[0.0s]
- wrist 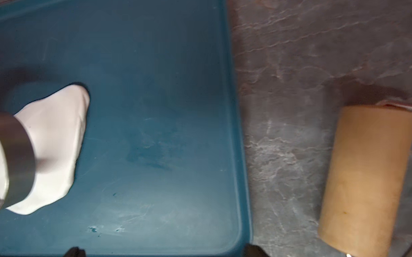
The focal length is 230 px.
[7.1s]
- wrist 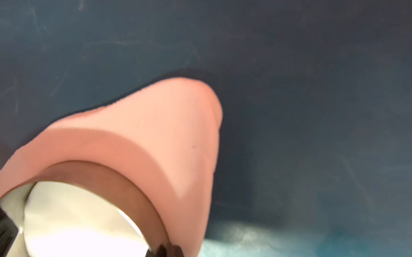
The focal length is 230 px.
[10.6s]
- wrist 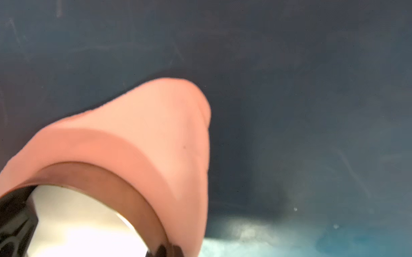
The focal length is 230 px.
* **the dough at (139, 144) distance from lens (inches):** 3.4
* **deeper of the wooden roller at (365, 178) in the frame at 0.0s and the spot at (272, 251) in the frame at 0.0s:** spot at (272, 251) in the frame at 0.0s
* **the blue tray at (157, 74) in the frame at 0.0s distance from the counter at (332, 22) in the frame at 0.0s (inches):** 5.8
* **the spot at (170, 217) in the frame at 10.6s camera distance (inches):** 3.6
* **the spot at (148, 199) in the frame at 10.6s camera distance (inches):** 3.5
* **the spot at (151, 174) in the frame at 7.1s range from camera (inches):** 3.7
